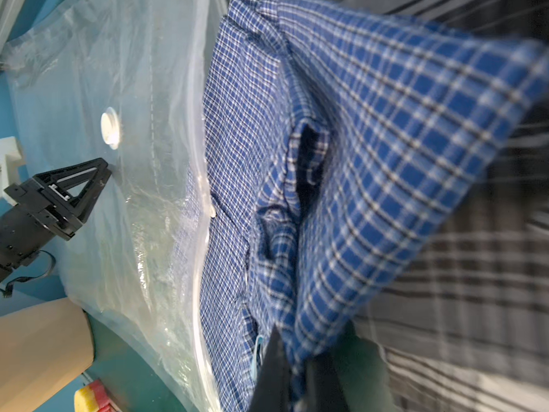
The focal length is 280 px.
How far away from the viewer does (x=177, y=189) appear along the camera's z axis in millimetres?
296

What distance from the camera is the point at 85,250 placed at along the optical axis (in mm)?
537

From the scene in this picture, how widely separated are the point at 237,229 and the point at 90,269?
46.0 centimetres

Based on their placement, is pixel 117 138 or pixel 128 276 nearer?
pixel 117 138

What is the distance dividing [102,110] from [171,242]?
21.5 cm

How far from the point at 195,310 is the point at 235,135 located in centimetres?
19.8

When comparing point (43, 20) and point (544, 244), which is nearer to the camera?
point (544, 244)

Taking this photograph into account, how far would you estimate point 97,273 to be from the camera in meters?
0.518

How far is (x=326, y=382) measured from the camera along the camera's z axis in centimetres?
7.3

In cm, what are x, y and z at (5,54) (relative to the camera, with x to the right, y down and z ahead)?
(-55.6, -29.2, 56.5)

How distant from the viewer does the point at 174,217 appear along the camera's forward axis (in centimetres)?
31.1

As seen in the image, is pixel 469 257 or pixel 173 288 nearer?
pixel 469 257

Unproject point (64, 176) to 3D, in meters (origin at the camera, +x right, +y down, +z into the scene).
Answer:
(-0.266, -0.037, 0.356)

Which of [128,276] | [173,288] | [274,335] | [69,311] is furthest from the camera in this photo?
[69,311]

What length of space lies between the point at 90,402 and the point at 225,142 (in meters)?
0.730

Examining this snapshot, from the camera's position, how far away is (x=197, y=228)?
10.67 inches

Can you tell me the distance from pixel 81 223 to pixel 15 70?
504 mm

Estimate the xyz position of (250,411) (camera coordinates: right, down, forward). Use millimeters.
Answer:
(-5, 44, 68)

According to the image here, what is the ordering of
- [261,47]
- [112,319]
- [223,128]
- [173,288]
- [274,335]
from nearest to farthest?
[274,335]
[261,47]
[223,128]
[173,288]
[112,319]

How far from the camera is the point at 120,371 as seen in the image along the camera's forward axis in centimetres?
57.7

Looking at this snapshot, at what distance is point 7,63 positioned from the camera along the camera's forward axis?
1.986 feet

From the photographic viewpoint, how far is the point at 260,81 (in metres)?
0.162

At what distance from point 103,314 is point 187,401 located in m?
0.269
